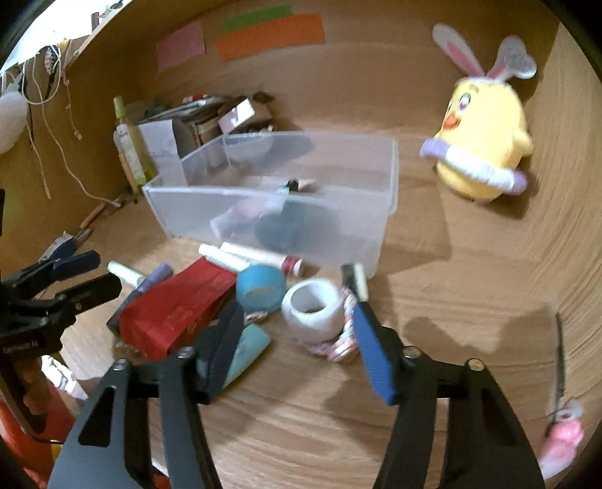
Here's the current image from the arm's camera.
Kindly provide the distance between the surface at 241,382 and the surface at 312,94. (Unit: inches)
16.7 inches.
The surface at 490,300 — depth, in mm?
149 millimetres.
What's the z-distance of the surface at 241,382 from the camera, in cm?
13.6 centimetres.
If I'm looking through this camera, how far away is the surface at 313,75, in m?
0.316 metres.
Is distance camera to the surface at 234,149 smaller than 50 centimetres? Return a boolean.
True
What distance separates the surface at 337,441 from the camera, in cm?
10.1 centimetres.
